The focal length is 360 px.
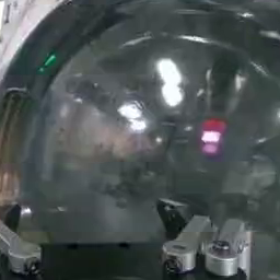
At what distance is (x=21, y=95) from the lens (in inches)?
17.61

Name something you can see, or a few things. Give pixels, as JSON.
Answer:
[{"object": "glass", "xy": [191, 125]}]

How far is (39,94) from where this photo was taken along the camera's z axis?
0.455m

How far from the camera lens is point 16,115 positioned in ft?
1.490

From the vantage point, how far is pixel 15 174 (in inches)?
18.47

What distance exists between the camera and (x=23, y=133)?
0.464 m

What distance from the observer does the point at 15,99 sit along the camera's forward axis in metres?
0.446
